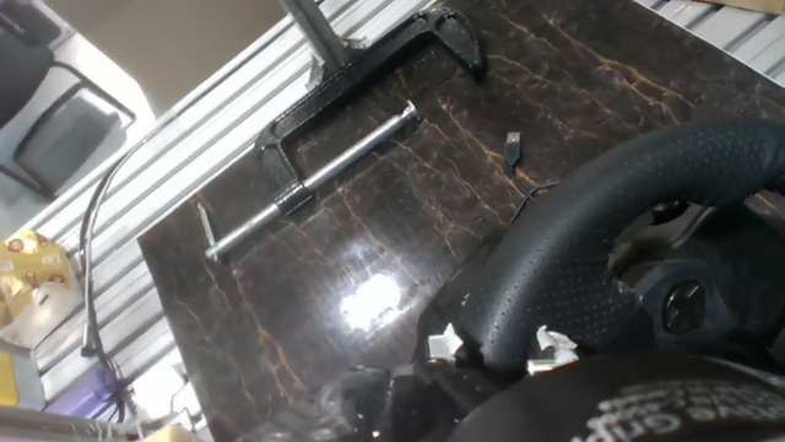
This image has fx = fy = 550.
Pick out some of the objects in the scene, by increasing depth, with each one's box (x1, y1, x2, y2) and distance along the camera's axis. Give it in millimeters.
- black metal clamp: [206, 0, 487, 260]; 653 mm
- yellow plastic bag: [0, 230, 72, 318]; 666 mm
- black chair: [0, 28, 136, 199]; 2456 mm

